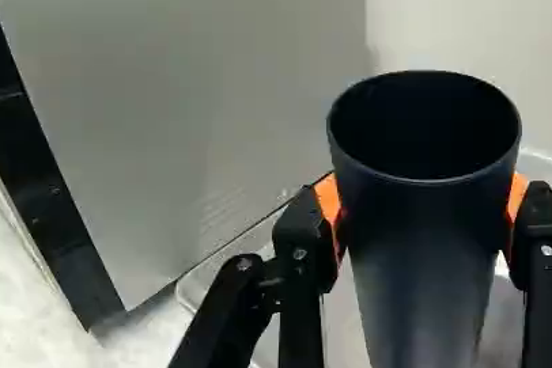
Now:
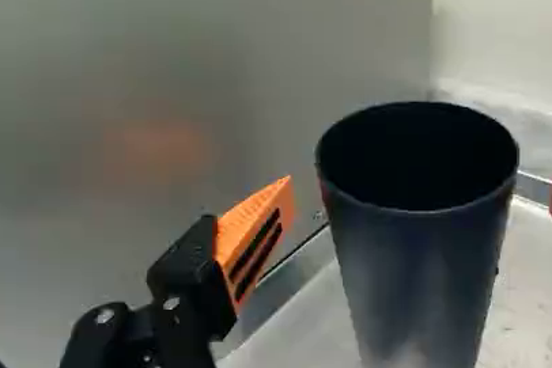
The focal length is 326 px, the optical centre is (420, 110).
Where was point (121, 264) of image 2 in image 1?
[166, 212]
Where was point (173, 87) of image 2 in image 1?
[198, 117]
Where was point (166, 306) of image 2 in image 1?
on the gripper
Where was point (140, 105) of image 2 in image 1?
[182, 127]
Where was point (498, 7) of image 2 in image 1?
[415, 53]
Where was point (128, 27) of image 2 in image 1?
[180, 89]
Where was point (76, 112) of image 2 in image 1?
[154, 131]
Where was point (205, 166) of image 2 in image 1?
[212, 160]
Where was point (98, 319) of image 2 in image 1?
on the gripper
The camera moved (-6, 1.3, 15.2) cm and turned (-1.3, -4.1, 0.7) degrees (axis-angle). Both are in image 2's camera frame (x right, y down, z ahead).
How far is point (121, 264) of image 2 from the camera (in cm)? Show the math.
Match in image 1: (166, 212)
Lens distortion: too large to triangulate
Depth by eye ≈ 15.6 cm
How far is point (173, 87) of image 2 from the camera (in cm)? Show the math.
Match in image 1: (198, 117)
Lens distortion: small
Corrected for the turn = (198, 117) rotated by (1.3, 4.1, -0.7) degrees = (231, 112)
Disparity in x = 231 − 173 = 58 px
Pixels from centre = 231 − 420 = -189 px
Depth = (focal length × move right − pixels from centre × move ahead) ÷ disparity = (326 × (-6) − (-189) × 15.2) ÷ 58 = (-1956 − (-2872.8)) ÷ 58 = 916.8 ÷ 58 = 15.8 cm
